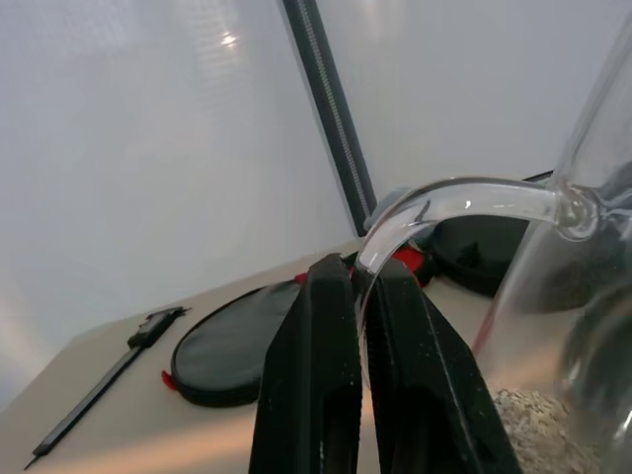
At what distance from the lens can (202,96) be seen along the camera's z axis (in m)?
0.733

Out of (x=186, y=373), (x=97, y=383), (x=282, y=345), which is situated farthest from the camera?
(x=97, y=383)

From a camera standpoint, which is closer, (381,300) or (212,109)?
(381,300)

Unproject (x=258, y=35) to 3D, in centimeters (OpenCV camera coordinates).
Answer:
(-10.6, -38.0, 72.0)

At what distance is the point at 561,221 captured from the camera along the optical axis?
83 millimetres

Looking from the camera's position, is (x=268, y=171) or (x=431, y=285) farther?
(x=268, y=171)

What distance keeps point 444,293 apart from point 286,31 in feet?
1.943

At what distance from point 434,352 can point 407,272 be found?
0.021 metres

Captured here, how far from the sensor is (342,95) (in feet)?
2.434

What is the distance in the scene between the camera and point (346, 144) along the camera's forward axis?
76.5cm

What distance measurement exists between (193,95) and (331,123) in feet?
0.878

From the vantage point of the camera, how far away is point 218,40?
2.339 feet

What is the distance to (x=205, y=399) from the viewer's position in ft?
1.051

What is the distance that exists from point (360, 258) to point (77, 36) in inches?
31.74

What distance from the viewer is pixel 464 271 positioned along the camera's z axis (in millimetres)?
360

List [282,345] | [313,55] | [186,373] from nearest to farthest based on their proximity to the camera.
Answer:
[282,345] < [186,373] < [313,55]

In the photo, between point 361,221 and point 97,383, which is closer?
point 97,383

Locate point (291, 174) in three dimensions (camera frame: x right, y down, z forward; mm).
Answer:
(-47, -130, 788)

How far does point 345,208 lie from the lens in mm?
811

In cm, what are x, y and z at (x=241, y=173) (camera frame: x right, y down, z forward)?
(-14.6, -13.0, 77.5)

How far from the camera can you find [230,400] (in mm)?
313

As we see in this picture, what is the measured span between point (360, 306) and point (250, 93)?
739 millimetres
